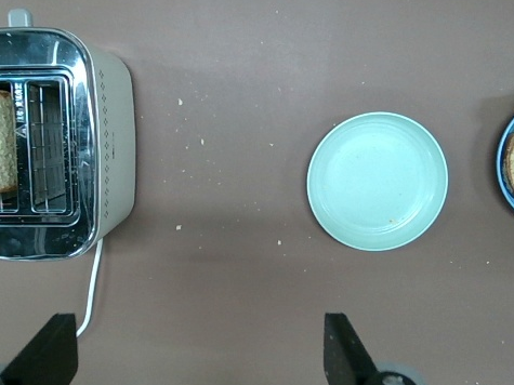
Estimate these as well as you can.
Query: Which is closer to where the photo was taken from, the blue plate seen at (378, 175) or the toaster?
Result: the toaster
Query: How wide does the blue plate seen at (378, 175) measure?
Result: 19.7 centimetres
